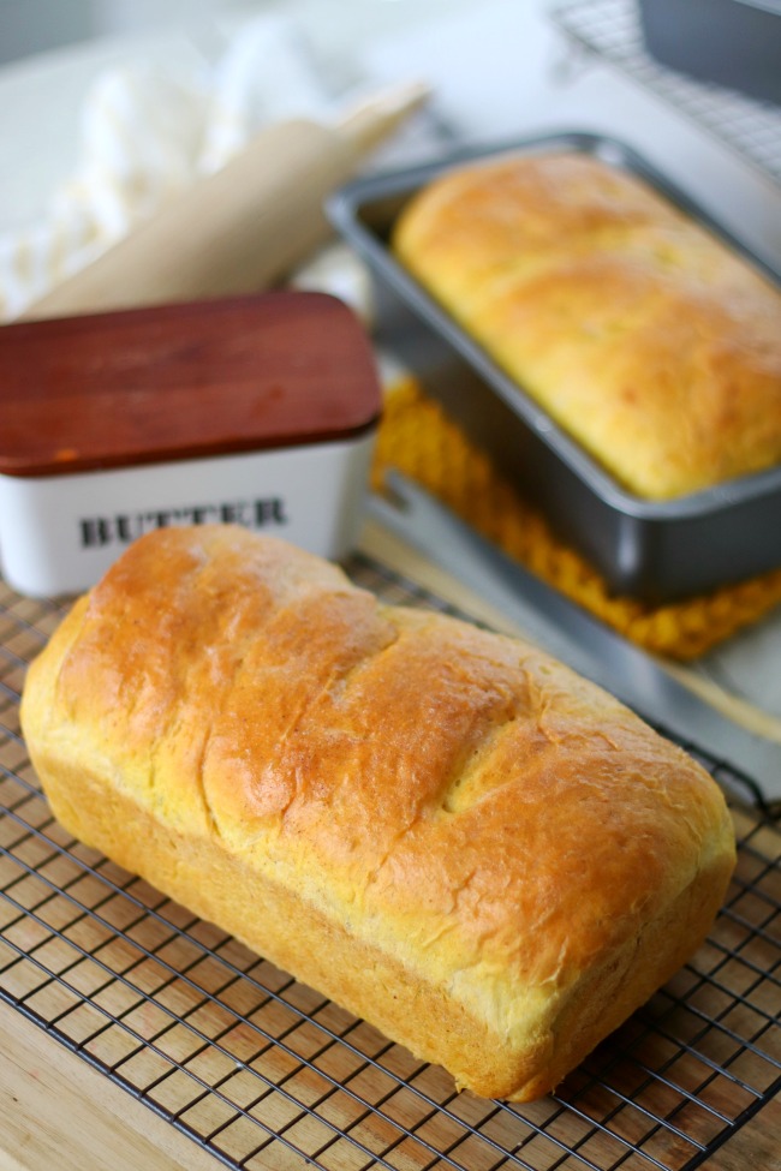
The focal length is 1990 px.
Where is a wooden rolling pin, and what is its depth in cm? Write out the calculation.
Pixel: (234, 216)
Edges: (22, 317), (425, 94)
Size in the image = sqrt((425 - 22)**2 + (317 - 94)**2) = 461 px
Real size ~ 19.3 cm
Depth = focal length * real size / size in the image = 1990 * 19.3 / 461 = 83.3 cm
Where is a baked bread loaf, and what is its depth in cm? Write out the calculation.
Pixel: (377, 800)
Edges: (55, 632), (685, 959)
Size in the image = sqrt((685 - 55)**2 + (959 - 632)**2) = 710 px
Real size ~ 20.2 cm
Depth = focal length * real size / size in the image = 1990 * 20.2 / 710 = 56.6 cm
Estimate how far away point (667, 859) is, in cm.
54.8
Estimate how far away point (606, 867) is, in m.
0.540
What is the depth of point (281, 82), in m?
0.949
